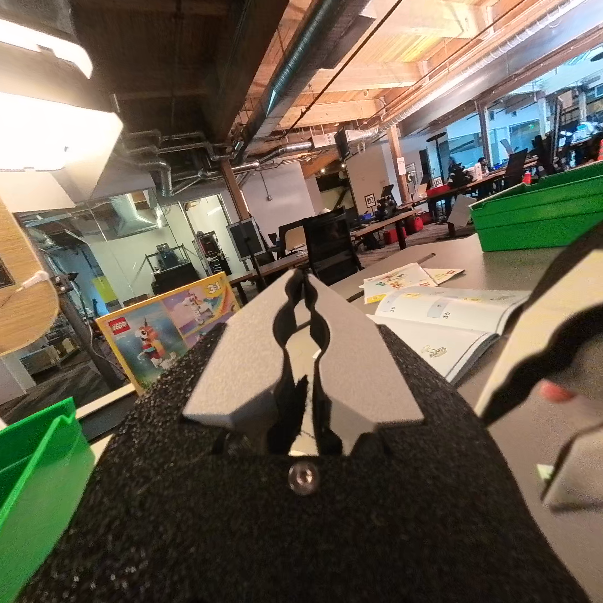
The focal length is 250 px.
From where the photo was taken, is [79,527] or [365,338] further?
[365,338]

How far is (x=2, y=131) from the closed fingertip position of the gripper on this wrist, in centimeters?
52.5

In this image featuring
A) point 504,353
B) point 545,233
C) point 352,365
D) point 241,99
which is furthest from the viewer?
point 241,99

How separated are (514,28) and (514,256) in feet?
21.473

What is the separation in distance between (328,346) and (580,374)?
0.438ft

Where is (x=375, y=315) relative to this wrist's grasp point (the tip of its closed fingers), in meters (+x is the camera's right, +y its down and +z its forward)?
(0.118, 0.037, 0.253)

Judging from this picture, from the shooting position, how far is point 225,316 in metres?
0.438

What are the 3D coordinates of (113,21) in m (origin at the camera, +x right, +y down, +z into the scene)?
(-1.886, -2.817, 2.542)

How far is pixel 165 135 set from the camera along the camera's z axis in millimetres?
4162

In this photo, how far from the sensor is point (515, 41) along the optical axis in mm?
4258

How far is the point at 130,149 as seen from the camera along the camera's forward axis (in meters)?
3.758

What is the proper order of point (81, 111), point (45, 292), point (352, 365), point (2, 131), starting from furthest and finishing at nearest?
1. point (2, 131)
2. point (81, 111)
3. point (45, 292)
4. point (352, 365)

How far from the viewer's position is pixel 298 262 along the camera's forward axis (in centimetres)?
246.3

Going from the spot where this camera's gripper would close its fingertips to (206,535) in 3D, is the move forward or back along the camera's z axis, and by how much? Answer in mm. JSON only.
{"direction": "back", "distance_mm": 110}

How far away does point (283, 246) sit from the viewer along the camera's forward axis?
2811mm

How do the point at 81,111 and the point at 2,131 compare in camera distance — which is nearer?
the point at 81,111

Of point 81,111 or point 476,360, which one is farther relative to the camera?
point 81,111

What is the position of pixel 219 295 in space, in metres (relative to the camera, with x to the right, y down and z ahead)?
(-0.141, -0.011, 0.432)

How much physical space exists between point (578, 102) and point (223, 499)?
7286 mm

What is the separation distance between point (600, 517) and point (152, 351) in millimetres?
449

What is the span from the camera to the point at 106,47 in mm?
2777

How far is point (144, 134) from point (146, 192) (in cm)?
137.8

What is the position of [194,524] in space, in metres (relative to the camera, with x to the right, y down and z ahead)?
(-0.018, 0.038, 0.044)

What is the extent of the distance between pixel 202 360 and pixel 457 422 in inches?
2.89

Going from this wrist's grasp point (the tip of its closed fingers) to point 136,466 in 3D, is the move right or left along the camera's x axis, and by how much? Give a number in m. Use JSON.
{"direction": "left", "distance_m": 0.036}

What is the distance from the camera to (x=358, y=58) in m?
4.553

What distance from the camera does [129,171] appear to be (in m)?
4.114
